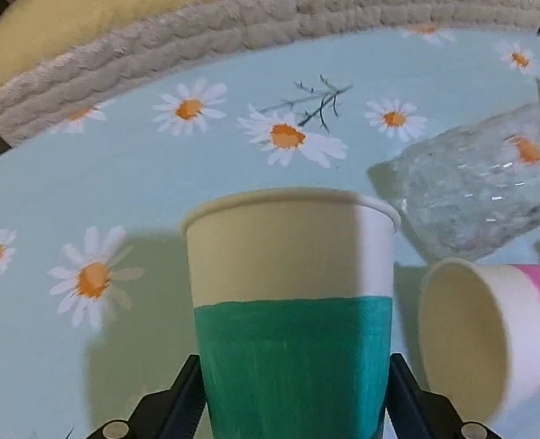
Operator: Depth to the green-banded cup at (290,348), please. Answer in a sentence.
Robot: The green-banded cup at (290,348) sits 8.1 centimetres from the camera.
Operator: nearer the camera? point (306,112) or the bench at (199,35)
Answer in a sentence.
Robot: Comparing point (306,112) and the bench at (199,35), the smaller distance from the camera belongs to point (306,112).
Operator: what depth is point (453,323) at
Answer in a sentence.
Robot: Point (453,323) has a depth from the camera of 13.4 centimetres.
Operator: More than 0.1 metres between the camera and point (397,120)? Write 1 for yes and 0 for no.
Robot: 1
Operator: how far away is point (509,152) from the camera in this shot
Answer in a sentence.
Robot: The estimated depth of point (509,152) from the camera is 13.5 centimetres.
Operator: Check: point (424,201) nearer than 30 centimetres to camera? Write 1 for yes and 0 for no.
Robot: 1
